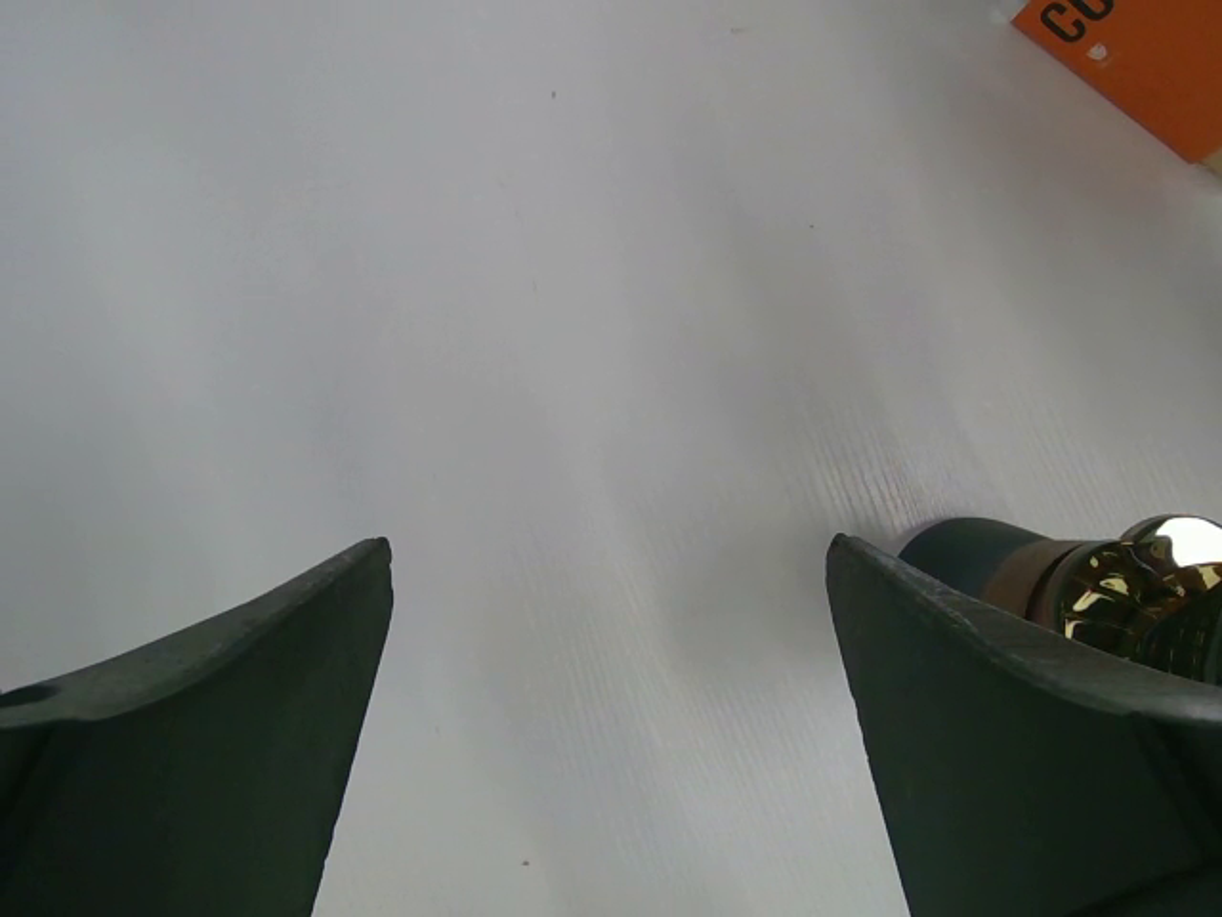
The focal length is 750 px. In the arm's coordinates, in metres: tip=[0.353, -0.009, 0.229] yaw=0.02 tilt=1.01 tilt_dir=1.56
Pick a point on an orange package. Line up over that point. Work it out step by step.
Orange package: pixel (1148, 52)
Going straight down, the gripper lands at: (590, 556)
Offset right in the image ≈ 0.284 m
Offset up in the image ≈ 0.252 m
Image right, in the arm's axes = (cos(yaw), sin(yaw)) = (cos(0.02), sin(0.02)) = (1.000, 0.020)
Image up, in the arm's axes = (-sin(yaw), cos(yaw)) = (-0.020, 1.000)
Move = offset right × image right + offset up × image up = 0.284 × (1.000, 0.020) + 0.252 × (-0.020, 1.000) = (0.279, 0.258) m
New position = tip + move = (0.353, -0.009) + (0.279, 0.258) = (0.632, 0.249) m
Length of the move = √(0.279² + 0.258²) = 0.380 m
Lined up already (within 0.02 m)? 0.380 ≥ 0.02, so no
